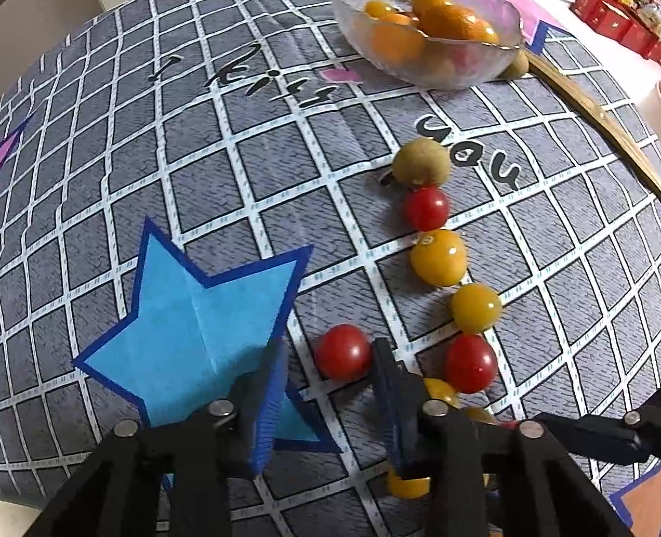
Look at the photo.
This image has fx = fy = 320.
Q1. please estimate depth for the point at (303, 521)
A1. Roughly 10.3 cm.

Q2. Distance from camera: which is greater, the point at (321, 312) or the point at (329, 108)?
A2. The point at (329, 108).

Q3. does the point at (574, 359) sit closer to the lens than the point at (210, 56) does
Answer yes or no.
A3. Yes.

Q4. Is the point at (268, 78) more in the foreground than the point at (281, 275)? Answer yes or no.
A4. No.

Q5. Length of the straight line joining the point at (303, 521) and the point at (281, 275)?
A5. Roughly 10.7 cm.

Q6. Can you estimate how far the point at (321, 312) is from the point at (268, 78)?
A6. Roughly 13.8 cm.

